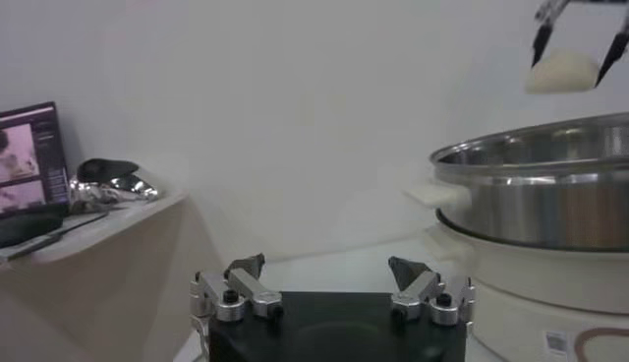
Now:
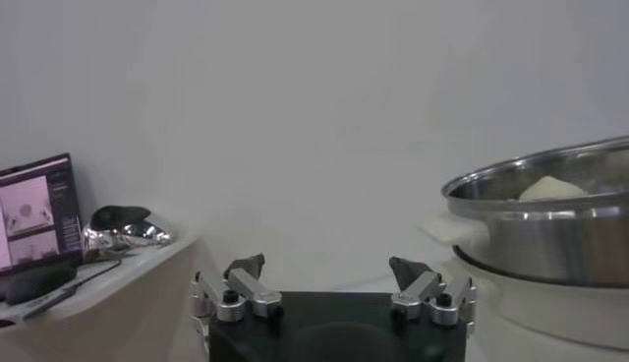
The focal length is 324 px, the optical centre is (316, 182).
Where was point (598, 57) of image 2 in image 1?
[601, 35]
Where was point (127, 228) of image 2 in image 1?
[114, 182]
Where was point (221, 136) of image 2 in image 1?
[213, 93]
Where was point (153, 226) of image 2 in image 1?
[142, 181]
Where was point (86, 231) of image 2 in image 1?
[73, 183]
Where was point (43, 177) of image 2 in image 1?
[27, 125]
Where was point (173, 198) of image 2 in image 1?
[162, 154]
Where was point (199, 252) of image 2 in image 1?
[187, 209]
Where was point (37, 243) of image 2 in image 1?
[23, 192]
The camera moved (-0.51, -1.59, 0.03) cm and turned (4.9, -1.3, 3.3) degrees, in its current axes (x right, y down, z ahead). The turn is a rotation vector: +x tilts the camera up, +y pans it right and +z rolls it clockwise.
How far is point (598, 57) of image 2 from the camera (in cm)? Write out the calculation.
Same point in image 1: (601, 35)
Lens distortion: small
Without the rotation = (601, 35) rotated by (-4.9, 1.3, -3.3) degrees = (595, 49)
Parallax in y = 49 - 57 = -8 px, too small to triangulate
Estimated depth ≈ 61.6 cm
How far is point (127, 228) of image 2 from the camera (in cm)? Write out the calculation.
Same point in image 1: (114, 182)
Lens distortion: small
Without the rotation = (114, 182) rotated by (-4.9, 1.3, -3.3) degrees = (124, 221)
Parallax in y = 221 - 228 = -7 px, too small to triangulate
Estimated depth ≈ 66.9 cm
